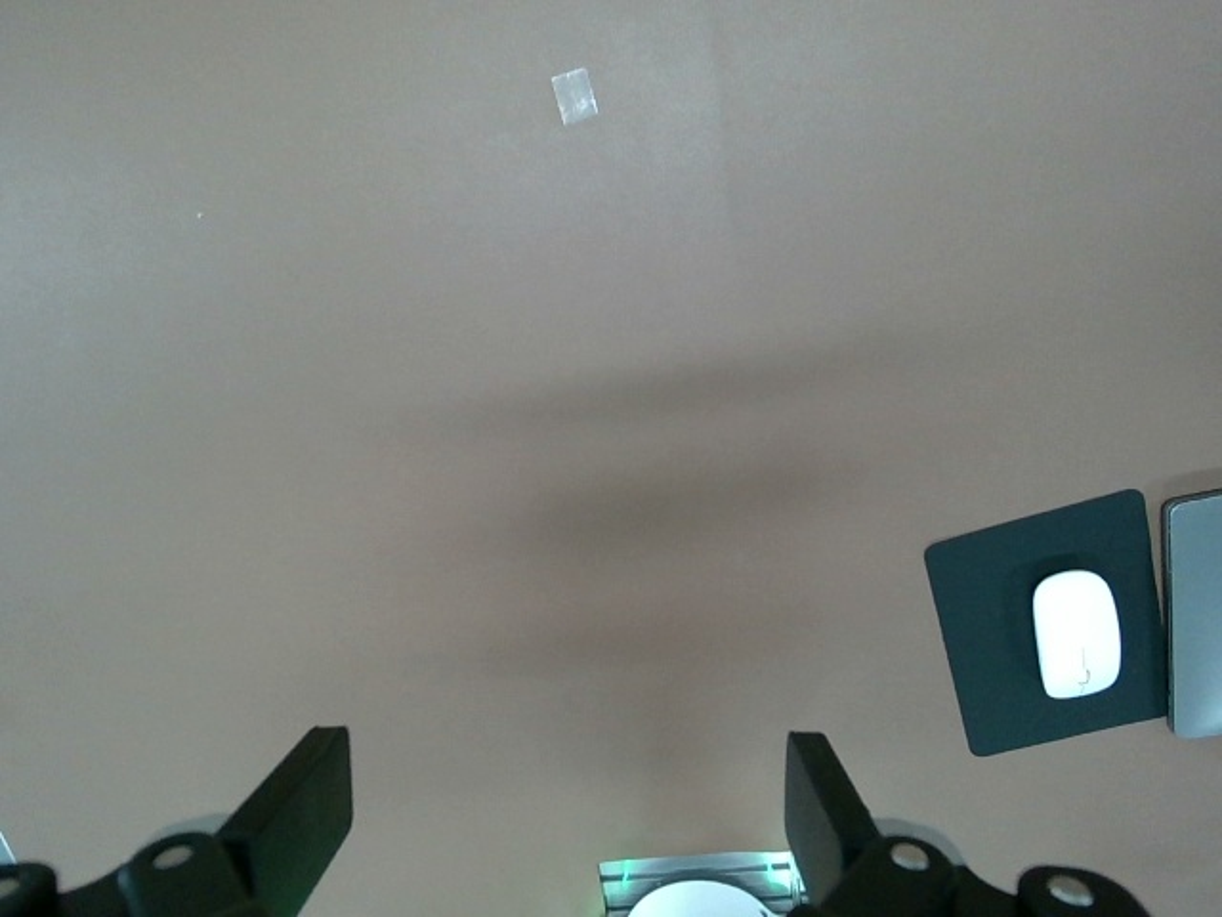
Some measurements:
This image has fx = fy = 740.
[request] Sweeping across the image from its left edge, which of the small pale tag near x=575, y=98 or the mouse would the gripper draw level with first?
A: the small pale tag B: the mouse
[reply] A
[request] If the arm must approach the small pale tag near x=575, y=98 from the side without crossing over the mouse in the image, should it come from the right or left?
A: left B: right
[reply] A
